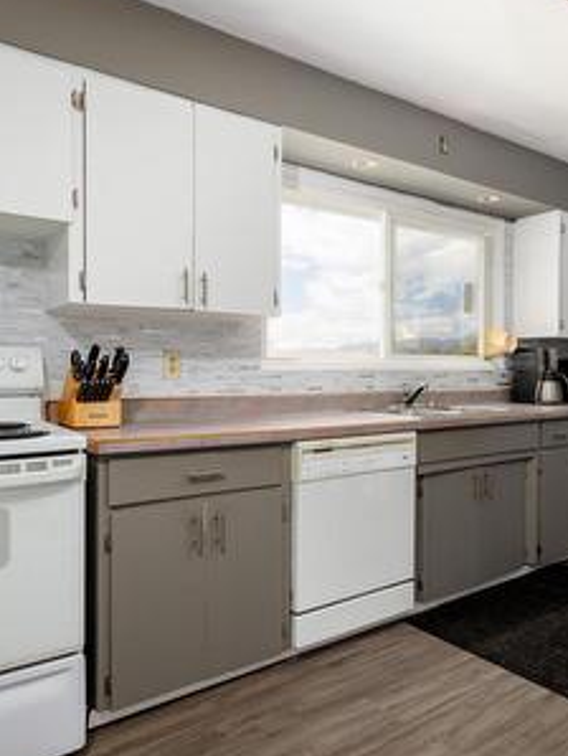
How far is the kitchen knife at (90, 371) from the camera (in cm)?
207.4
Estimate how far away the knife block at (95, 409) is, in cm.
208.3
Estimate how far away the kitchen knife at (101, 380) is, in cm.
208.8
